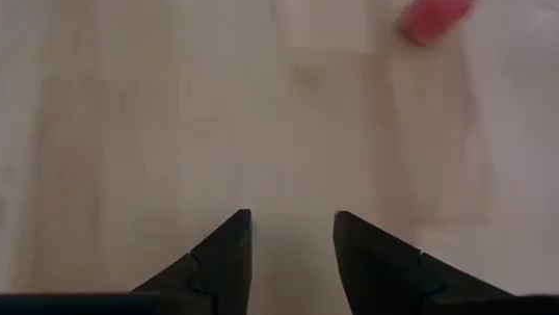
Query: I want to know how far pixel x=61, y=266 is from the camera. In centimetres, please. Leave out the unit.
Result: 10.1
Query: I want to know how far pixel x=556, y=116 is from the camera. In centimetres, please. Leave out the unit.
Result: 18.5
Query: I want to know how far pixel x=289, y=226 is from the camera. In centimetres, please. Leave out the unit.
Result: 12.6
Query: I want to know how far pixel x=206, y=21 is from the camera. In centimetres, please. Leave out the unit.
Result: 13.9
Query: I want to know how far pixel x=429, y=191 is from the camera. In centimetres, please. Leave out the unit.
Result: 14.9
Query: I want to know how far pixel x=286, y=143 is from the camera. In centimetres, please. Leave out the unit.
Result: 13.5
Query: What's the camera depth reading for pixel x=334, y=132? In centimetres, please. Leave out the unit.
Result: 14.2
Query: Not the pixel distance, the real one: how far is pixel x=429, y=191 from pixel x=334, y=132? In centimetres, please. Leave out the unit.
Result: 5.0
